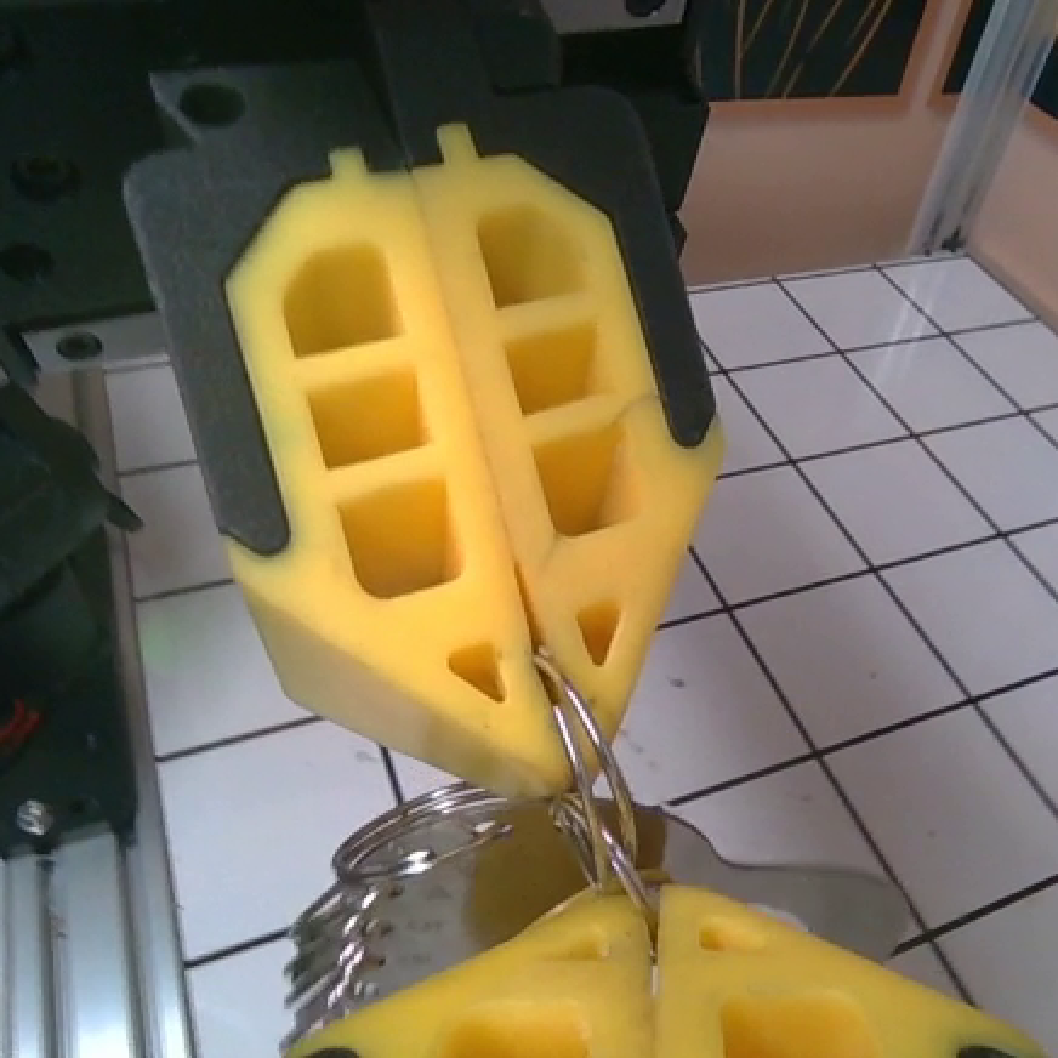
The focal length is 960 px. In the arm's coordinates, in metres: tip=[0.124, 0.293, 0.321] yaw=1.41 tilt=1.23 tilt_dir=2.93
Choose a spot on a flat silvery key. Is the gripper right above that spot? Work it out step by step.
Flat silvery key: pixel (612, 855)
Spot straight below the gripper: below the image
Gap right in the image ≈ -0.005 m
Gap up in the image ≈ 0.006 m
Image right, in the arm's axes = (cos(yaw), sin(yaw)) = (cos(1.41), sin(1.41)) = (0.160, 0.987)
Image up, in the arm's axes = (-sin(yaw), cos(yaw)) = (-0.987, 0.160)
Move = gap right × image right + gap up × image up = -0.005 × (0.160, 0.987) + 0.006 × (-0.987, 0.160) = (-0.007, -0.004) m
Goal = tip + move = (0.124, 0.293) + (-0.007, -0.004) = (0.117, 0.289) m
Distance to move = √((-0.007)² + (-0.004)²) = 0.008 m
Lined up (within 0.02 m)? 0.008 < 0.02, so yes
